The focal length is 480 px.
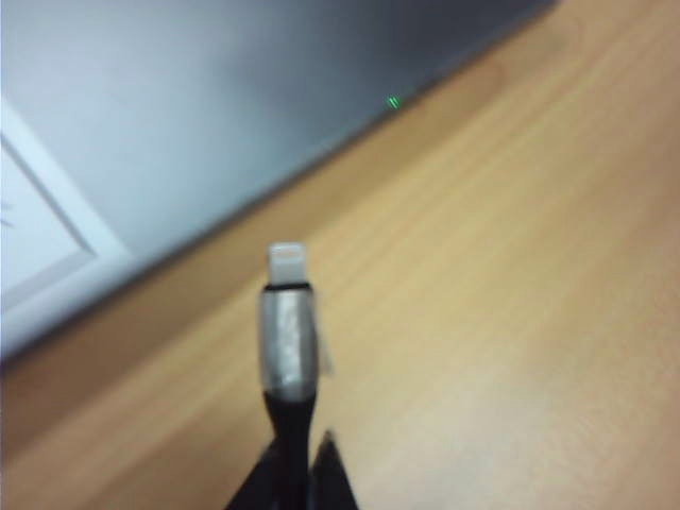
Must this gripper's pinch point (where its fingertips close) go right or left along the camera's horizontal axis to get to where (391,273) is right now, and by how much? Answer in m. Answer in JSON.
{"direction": "right", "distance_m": 0.024}

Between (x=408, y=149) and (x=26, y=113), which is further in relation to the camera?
(x=408, y=149)

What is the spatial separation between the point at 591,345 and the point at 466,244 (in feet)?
0.19

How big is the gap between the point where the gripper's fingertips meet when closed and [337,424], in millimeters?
51

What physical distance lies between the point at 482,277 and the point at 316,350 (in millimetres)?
106

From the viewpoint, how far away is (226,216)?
14.1 centimetres

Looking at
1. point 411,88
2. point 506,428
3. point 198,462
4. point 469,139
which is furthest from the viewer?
point 469,139

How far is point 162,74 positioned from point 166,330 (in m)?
0.08

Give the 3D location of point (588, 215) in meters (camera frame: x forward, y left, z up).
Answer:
(0.199, -0.098, 0.017)

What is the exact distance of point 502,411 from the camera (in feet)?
0.52

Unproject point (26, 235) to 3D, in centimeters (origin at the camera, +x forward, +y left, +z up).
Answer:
(12.5, 8.3, 0.5)

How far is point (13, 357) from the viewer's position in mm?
116

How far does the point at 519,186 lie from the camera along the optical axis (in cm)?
19.7

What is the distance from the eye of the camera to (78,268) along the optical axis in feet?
0.41

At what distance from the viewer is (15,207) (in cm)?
12.7

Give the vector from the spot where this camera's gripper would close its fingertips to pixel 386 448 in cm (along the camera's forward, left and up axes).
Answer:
(5.0, -2.0, -2.0)

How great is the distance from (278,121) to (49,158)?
6.7 cm

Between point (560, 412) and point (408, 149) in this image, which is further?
point (408, 149)

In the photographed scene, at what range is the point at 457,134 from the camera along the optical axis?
201 mm

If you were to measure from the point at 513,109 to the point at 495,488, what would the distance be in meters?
0.15

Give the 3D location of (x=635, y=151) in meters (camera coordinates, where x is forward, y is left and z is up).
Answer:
(0.220, -0.130, 0.048)

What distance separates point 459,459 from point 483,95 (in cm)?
15.0

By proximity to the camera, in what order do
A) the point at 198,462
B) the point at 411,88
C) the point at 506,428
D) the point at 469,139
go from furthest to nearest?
the point at 469,139 → the point at 411,88 → the point at 506,428 → the point at 198,462

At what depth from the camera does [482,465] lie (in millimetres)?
149

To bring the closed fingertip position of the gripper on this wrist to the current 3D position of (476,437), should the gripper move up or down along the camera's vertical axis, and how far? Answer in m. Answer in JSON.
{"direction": "down", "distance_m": 0.019}

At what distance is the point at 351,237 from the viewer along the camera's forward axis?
17.0 cm

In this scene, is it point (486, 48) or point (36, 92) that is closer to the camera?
point (36, 92)
